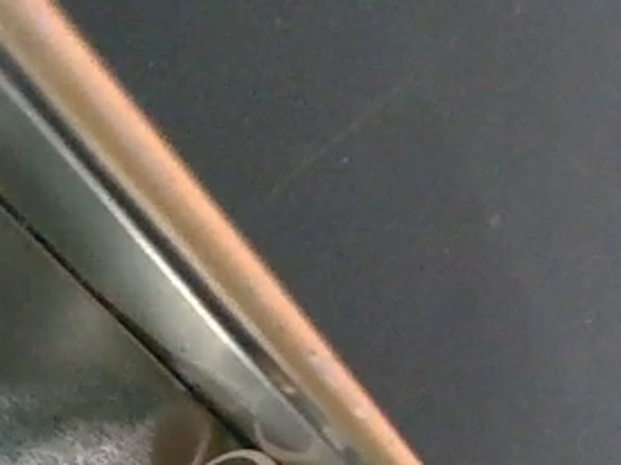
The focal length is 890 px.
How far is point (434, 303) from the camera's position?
0.134 metres

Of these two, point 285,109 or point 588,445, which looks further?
point 588,445

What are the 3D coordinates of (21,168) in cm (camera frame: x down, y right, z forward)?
(-0.6, -3.0, 9.4)

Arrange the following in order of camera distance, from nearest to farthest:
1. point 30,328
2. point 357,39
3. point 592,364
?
point 30,328, point 357,39, point 592,364

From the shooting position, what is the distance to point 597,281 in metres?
0.156

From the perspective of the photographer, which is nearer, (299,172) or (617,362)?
(299,172)

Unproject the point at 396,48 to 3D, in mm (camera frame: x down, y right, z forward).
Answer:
(-25, 12, 124)

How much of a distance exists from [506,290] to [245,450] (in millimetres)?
52

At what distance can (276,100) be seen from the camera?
0.114 m

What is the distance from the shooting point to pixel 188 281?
0.102 meters

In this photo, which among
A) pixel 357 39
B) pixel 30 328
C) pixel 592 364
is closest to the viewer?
pixel 30 328

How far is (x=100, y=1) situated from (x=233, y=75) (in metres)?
0.018

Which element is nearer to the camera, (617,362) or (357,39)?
(357,39)

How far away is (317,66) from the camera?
11.7 centimetres

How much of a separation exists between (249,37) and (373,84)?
2.0 cm

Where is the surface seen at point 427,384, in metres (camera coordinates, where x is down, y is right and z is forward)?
(0.024, 0.018, 0.136)

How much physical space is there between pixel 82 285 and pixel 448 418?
0.065m

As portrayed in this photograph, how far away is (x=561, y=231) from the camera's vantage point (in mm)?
149

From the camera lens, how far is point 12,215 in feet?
0.317

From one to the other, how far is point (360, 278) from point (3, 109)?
5.4cm

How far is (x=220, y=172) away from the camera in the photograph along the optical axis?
0.110 m

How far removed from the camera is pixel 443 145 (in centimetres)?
13.1

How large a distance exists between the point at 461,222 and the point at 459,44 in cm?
2.6
